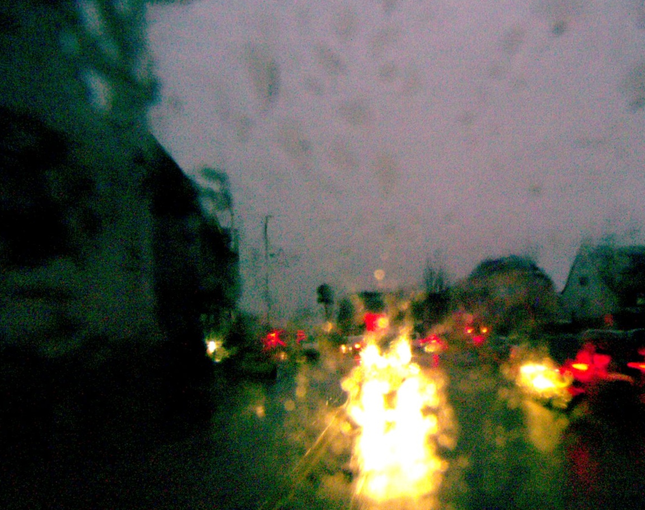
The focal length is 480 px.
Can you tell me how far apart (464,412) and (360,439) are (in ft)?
9.63

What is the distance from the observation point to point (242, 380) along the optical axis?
19514mm

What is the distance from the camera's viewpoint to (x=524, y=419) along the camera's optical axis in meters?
8.37

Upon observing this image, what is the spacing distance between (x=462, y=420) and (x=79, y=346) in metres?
6.28

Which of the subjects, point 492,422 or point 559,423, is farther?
point 492,422

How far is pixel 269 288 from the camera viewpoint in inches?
1130

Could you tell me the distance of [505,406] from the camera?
10017 millimetres

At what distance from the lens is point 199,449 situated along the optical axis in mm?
7181

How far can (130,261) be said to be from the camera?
22.5 feet

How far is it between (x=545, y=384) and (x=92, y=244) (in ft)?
27.8

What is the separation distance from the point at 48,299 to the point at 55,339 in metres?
0.42

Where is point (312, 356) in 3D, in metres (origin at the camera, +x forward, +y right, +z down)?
(30.67, -0.43, 6.35)

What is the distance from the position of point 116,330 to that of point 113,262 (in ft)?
2.68

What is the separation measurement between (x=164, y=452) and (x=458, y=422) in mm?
4976

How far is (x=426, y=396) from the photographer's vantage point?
12765mm

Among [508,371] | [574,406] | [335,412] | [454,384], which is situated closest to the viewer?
[574,406]

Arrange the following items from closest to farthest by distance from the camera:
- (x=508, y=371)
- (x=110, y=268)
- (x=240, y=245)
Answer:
(x=110, y=268) → (x=508, y=371) → (x=240, y=245)

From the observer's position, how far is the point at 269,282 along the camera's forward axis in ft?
94.3

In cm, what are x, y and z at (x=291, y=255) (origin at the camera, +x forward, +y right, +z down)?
(2898, -141, 13)

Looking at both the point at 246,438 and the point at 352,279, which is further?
the point at 352,279

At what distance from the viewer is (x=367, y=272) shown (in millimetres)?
52357

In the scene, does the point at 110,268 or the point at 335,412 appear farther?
the point at 335,412

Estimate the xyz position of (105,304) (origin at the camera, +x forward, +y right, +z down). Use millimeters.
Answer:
(6434, -2433, 637)
